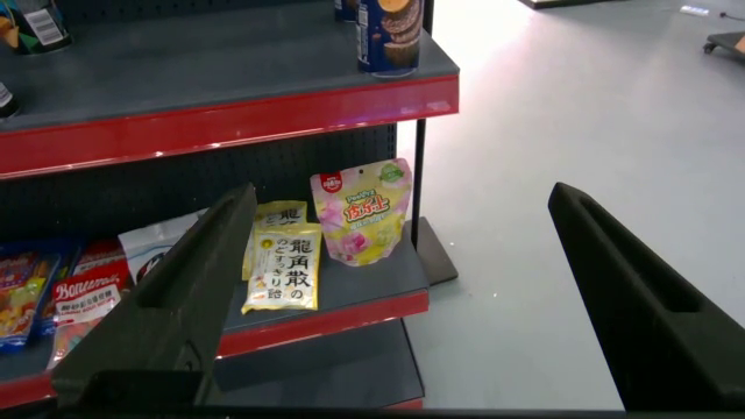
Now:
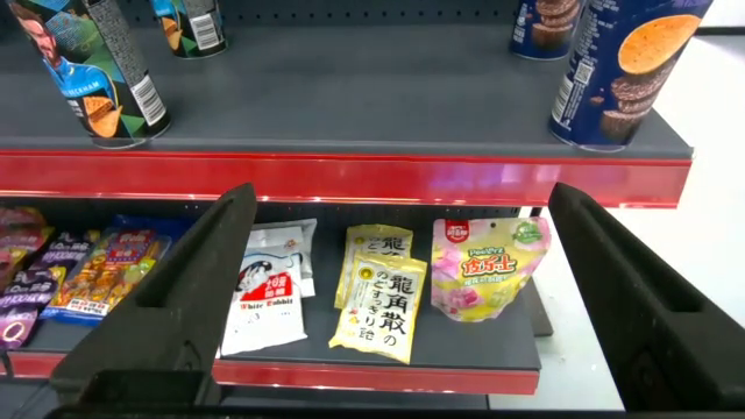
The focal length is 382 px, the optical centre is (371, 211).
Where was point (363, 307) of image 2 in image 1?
[268, 272]
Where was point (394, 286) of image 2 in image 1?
[294, 249]
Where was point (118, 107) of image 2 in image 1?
out of view
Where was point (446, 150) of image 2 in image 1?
[276, 93]
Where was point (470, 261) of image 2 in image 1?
[350, 207]
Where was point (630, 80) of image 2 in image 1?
[392, 17]
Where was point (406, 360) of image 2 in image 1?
[314, 307]
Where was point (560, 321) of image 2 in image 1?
[462, 264]
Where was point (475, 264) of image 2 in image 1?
[355, 209]
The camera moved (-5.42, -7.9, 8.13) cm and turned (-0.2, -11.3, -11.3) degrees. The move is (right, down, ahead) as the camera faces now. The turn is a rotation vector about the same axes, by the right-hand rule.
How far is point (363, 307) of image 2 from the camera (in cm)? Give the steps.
Match in image 1: (268, 272)
Lens distortion: small
Without the rotation = (268, 272) rotated by (0.2, 11.3, 11.3) degrees = (336, 255)
Shift in y = 255 − 307 = -52 px
Pixels from centre = 255 − 211 = 44 px
Depth = (focal length × move down − pixels from centre × move ahead) / shift = (382 × (-7.9) − 44 × 8.13) / (-52) = (-3017.8 − 357.72) / (-52) = -3375.52 / (-52) = 64.9 cm
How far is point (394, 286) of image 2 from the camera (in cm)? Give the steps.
Match in image 1: (294, 249)
Lens distortion: small
Without the rotation = (294, 249) rotated by (0.2, 11.3, 11.3) degrees = (364, 239)
Shift in y = 239 − 286 = -47 px
Pixels from centre = 239 − 211 = 28 px
Depth = (focal length × move down − pixels from centre × move ahead) / shift = (382 × (-7.9) − 28 × 8.13) / (-47) = (-3017.8 − 227.64) / (-47) = -3245.44 / (-47) = 69.1 cm
